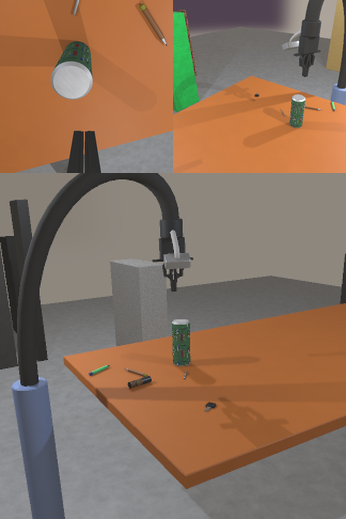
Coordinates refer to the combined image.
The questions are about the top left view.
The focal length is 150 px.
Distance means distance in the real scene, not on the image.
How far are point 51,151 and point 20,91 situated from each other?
0.660 feet

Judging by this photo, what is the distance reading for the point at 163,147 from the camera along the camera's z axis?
132.7 centimetres

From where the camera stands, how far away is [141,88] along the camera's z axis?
0.343m

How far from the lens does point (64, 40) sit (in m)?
0.296

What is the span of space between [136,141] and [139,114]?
1.050m

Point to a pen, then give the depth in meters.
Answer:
[152, 23], 0.274 meters

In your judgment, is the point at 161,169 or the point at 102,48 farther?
the point at 161,169

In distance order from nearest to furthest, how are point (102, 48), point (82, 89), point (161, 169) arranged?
1. point (82, 89)
2. point (102, 48)
3. point (161, 169)

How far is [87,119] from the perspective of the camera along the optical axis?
0.384 m

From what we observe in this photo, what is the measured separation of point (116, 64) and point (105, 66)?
23 millimetres

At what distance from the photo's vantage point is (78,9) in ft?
0.892

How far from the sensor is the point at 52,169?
1477mm

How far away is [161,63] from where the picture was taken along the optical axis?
316 millimetres

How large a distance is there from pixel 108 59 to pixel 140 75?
80mm

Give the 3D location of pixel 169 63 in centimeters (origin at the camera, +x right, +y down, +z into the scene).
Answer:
(17.1, -4.8, 31.6)

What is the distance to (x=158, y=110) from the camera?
14.55 inches

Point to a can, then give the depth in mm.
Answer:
[73,72], 183 mm

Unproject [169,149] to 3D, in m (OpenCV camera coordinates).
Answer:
(0.718, 0.542, 1.337)

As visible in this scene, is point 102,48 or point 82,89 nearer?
point 82,89
